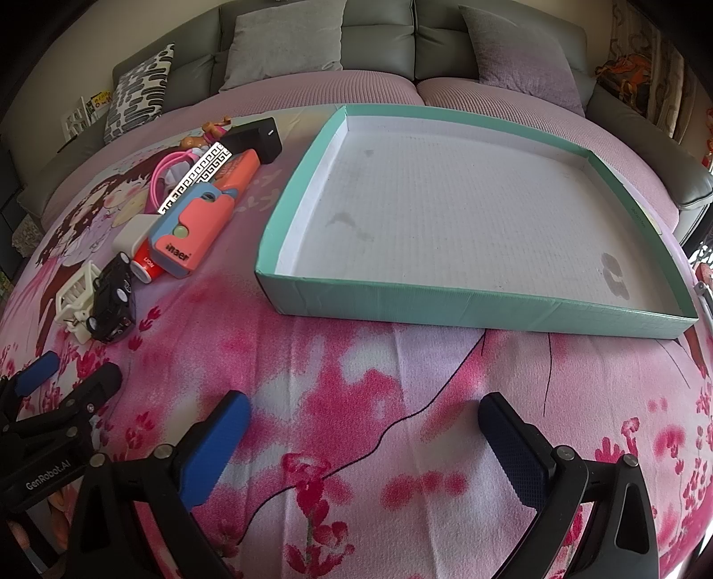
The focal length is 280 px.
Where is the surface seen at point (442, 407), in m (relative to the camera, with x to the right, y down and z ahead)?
(0.034, 0.039, 0.108)

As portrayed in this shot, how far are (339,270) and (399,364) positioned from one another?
0.059 meters

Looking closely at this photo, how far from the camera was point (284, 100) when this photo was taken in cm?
38.9

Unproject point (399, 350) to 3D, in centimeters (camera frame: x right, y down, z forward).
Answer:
(1.7, 1.6, 12.1)

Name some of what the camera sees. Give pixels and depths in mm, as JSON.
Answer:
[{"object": "shallow teal tray", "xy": [473, 307], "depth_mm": 107}, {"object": "black box", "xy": [259, 138], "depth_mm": 203}]

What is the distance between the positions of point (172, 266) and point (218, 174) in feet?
0.331

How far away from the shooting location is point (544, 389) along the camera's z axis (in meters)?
0.106

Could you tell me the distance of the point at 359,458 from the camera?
0.098 meters

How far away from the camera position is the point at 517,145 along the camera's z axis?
20.4 cm

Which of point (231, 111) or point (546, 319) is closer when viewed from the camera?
point (546, 319)

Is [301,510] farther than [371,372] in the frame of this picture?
No

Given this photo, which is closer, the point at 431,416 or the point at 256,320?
the point at 431,416

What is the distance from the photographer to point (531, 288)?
0.132 meters

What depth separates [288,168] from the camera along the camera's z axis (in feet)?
0.703

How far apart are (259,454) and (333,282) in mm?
78

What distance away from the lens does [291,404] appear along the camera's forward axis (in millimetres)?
110

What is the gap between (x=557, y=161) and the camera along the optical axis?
20.1cm

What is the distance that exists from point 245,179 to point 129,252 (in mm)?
115
